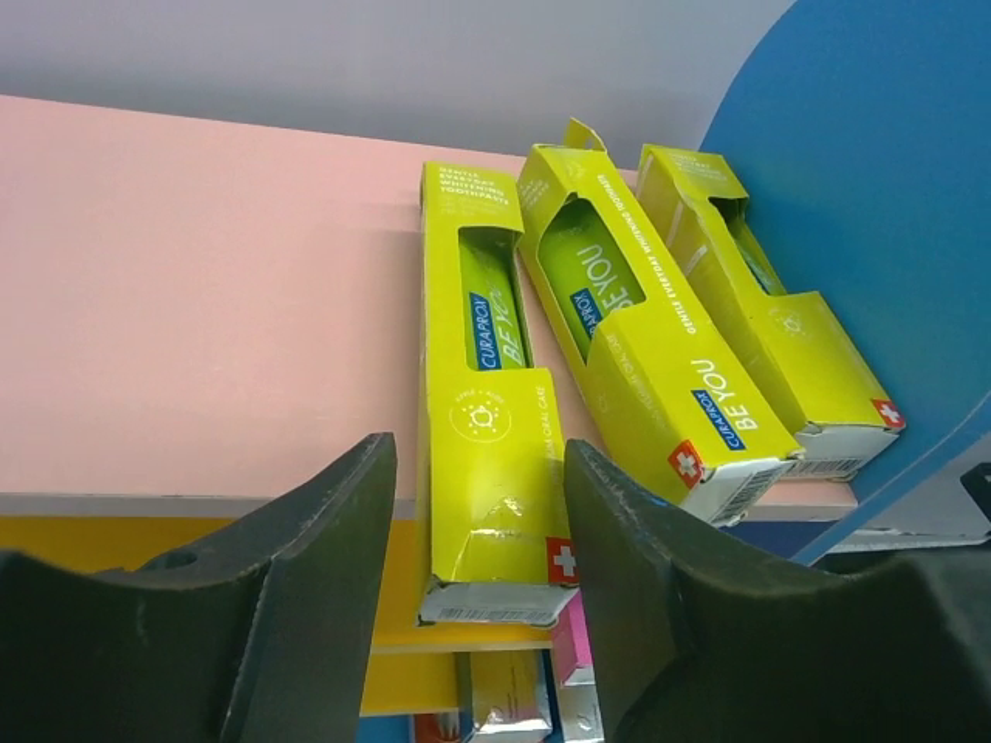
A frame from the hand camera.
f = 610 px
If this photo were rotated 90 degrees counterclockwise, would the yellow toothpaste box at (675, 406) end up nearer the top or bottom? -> Top.
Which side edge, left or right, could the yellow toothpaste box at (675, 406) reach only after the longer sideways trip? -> Left.
